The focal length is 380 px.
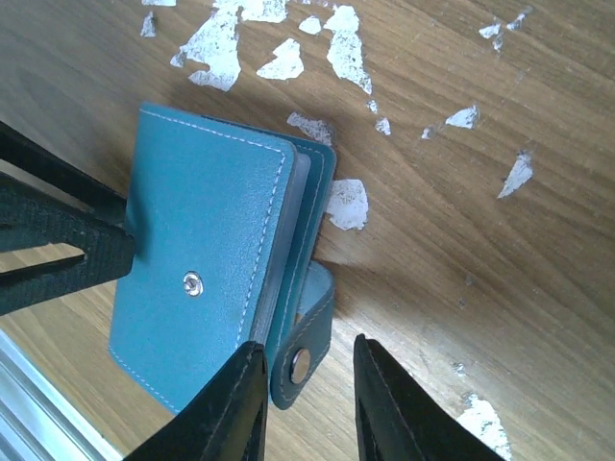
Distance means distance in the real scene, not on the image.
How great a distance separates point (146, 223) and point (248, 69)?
0.224 ft

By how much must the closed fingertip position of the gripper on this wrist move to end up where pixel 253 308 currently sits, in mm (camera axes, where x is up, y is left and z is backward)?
(10, 17, -17)

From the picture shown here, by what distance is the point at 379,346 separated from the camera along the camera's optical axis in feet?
0.286

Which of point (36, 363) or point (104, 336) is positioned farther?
point (36, 363)

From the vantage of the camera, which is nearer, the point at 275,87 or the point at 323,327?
the point at 323,327

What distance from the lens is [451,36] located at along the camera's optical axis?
0.383 ft

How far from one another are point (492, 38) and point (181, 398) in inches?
6.18

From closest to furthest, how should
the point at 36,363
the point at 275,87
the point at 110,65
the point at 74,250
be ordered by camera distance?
the point at 275,87
the point at 110,65
the point at 74,250
the point at 36,363

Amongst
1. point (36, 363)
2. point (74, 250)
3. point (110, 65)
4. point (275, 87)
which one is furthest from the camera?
point (36, 363)

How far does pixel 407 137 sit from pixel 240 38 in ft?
0.241

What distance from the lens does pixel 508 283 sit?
0.392ft

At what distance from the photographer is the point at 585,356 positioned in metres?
0.114

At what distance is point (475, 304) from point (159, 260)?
10.8 cm

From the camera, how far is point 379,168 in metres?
0.129

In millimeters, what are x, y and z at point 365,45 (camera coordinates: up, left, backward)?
(63, -19, -126)

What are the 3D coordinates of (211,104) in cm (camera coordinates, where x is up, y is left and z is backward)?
(5.1, 3.8, -14.8)

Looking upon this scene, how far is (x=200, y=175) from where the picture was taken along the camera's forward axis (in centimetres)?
11.8

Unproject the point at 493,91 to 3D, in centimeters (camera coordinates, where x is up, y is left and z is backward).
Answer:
(4.3, -5.7, -11.5)

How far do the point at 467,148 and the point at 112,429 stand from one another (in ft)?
0.690

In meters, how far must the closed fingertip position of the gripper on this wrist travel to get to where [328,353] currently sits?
0.050

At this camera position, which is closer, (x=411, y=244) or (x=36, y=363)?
(x=411, y=244)

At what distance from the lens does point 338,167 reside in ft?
0.440

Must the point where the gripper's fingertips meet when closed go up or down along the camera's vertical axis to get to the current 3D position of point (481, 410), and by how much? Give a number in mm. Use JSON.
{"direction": "down", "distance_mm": 28}

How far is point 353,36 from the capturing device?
0.127 m

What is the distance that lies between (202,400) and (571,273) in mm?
111

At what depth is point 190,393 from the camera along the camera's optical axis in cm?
13.0

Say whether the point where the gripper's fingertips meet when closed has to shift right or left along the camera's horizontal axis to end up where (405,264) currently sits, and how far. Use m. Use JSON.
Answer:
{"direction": "right", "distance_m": 0.033}
